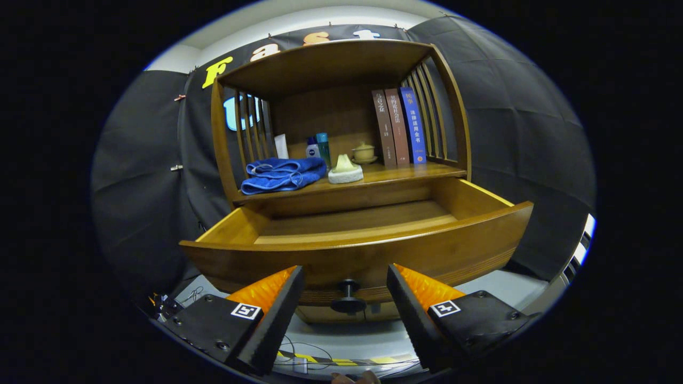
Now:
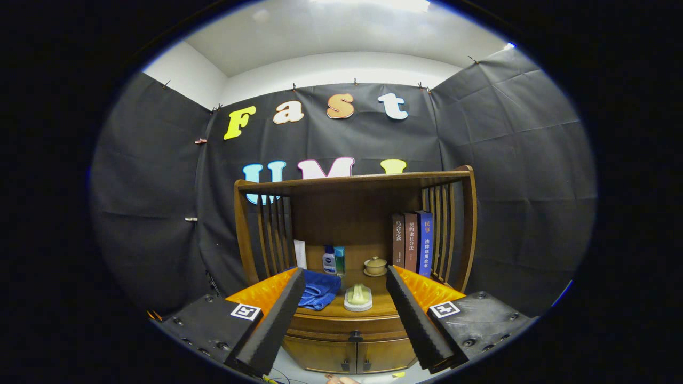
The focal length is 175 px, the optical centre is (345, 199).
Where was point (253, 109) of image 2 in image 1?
[229, 58]
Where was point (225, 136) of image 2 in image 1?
[203, 85]
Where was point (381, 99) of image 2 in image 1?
[356, 33]
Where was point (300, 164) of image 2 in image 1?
hidden
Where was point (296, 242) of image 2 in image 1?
[277, 138]
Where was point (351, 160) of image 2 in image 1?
hidden
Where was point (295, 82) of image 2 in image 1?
[270, 32]
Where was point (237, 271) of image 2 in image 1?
[226, 210]
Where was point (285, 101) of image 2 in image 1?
[261, 46]
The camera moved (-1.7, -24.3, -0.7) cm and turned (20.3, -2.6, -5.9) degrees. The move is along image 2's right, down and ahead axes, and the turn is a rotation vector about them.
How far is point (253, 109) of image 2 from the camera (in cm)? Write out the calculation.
In image 1: (229, 58)
Lens distortion: too large to triangulate
Depth: about 116.3 cm
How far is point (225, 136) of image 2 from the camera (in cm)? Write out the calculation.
In image 1: (203, 85)
Lens distortion: too large to triangulate
Depth: about 109.0 cm
